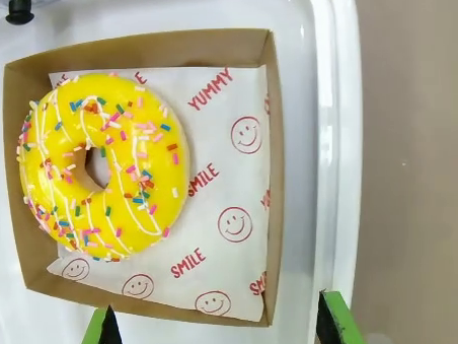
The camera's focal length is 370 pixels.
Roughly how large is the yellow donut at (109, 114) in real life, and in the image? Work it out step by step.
True span ≈ 8.7 cm
Edge pixels: (102, 75), (102, 258)
Span in the image = 258 - 75 = 183 px
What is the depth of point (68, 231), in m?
0.171
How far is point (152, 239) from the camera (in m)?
0.170
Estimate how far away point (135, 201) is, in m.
0.158
